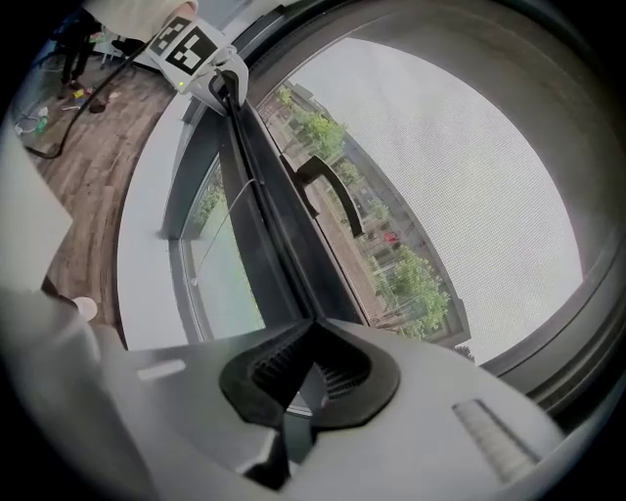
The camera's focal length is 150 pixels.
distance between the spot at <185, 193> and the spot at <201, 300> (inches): 21.8
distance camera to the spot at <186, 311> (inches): 23.7
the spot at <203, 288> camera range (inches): 25.9
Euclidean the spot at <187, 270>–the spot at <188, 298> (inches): 6.4
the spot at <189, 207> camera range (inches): 24.1
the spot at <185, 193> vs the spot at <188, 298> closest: spot at <185, 193>
